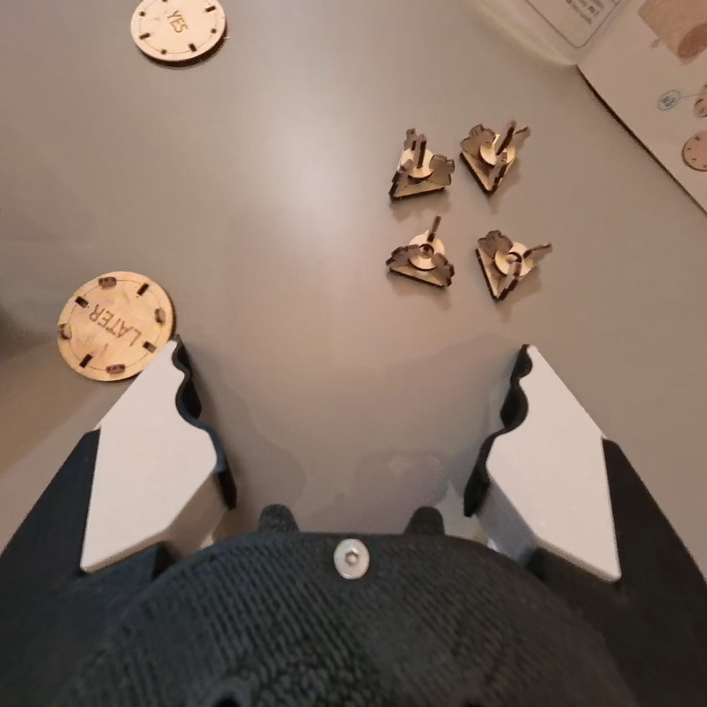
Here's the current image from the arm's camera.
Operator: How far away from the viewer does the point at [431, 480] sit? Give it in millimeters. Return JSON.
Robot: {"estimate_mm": 131}
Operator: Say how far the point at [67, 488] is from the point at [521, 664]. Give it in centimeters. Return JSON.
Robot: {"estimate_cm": 8.9}
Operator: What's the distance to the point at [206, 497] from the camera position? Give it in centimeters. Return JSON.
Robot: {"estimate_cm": 6.4}
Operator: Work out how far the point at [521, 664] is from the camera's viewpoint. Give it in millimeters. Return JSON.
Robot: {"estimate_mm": 40}
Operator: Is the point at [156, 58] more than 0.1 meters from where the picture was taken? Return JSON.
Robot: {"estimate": true}
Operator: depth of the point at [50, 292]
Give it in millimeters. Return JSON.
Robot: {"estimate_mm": 144}
